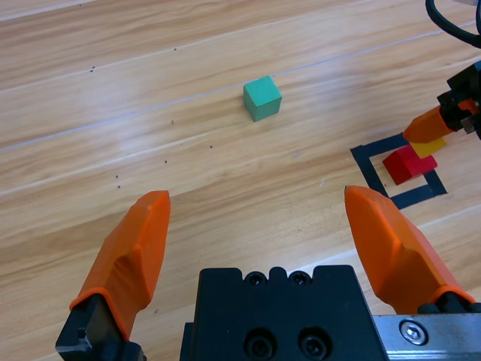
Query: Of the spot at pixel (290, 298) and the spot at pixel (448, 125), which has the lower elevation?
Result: The spot at pixel (448, 125).
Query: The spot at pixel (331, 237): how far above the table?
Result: 0.0cm.
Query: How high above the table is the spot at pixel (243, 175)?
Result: 0.0cm.
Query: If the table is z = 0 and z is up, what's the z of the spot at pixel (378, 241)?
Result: 27.9cm.
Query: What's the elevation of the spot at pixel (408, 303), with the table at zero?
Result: 28.4cm.
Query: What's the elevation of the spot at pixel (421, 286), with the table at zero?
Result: 29.2cm.
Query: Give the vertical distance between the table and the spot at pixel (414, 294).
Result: 28.8cm.
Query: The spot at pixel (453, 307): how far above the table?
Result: 30.2cm.
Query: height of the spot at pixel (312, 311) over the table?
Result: 30.9cm.
